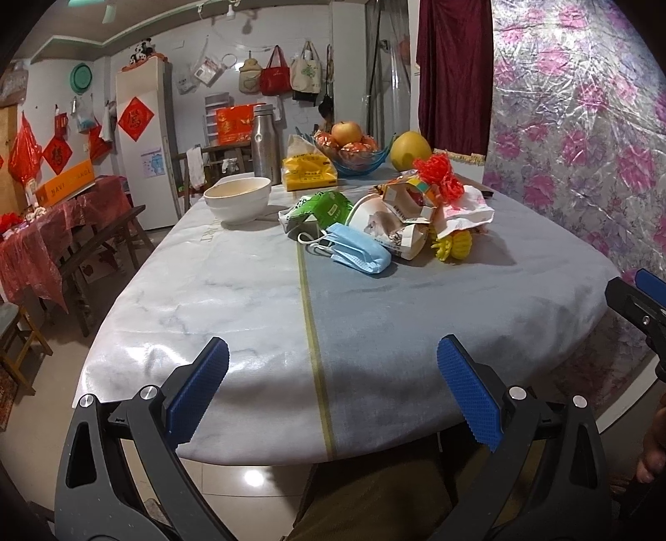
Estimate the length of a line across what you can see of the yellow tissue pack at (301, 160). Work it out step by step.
Physical size: about 10.6 cm
Endpoints: (282, 163), (328, 158)
Size in pixels = sqrt((328 - 282)^2 + (163 - 158)^2) = 46 px
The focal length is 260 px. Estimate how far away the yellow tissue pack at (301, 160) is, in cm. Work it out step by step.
Depth = focal length * physical size / size in pixels = 260 * 10.6 / 46 = 59.9 cm
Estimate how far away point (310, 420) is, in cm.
16.0
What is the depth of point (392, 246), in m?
0.28
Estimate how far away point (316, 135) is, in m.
0.61
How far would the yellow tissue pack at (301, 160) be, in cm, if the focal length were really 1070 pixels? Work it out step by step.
Depth = focal length * physical size / size in pixels = 1070 * 10.6 / 46 = 246.6 cm
